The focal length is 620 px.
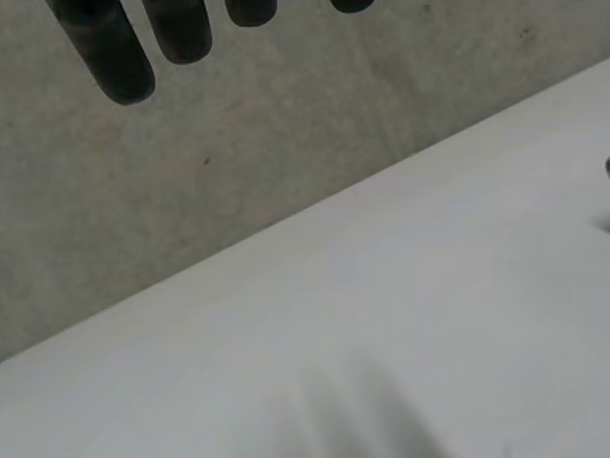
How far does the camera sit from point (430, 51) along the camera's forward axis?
0.736 m

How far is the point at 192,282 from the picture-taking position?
2.191 feet

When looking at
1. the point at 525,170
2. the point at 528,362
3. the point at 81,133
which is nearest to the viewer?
the point at 528,362

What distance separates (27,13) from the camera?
0.649 metres

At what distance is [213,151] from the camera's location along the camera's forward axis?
0.714m

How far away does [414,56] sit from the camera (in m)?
0.734

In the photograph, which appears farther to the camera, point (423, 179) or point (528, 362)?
point (423, 179)

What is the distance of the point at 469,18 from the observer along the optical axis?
73.7cm

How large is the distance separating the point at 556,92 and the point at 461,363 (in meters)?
0.523

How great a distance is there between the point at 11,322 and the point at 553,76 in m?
0.708

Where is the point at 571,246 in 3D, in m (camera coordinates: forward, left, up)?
(0.378, -0.168, -0.011)

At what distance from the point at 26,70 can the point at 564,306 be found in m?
0.575

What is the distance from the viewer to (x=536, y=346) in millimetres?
303

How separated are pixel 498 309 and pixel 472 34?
0.492m

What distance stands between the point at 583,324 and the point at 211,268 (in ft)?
1.497

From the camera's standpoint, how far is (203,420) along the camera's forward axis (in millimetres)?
387

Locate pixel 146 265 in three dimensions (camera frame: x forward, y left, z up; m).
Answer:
(0.728, 0.178, -0.042)

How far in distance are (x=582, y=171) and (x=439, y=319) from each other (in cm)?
20.1

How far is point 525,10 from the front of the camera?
2.451ft

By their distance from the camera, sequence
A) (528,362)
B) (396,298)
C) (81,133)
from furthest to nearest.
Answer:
(81,133)
(396,298)
(528,362)

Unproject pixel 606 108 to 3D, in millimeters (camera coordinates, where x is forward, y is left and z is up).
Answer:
(595, -301, 121)

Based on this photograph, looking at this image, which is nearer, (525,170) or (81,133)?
(525,170)

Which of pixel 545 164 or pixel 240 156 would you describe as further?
pixel 240 156
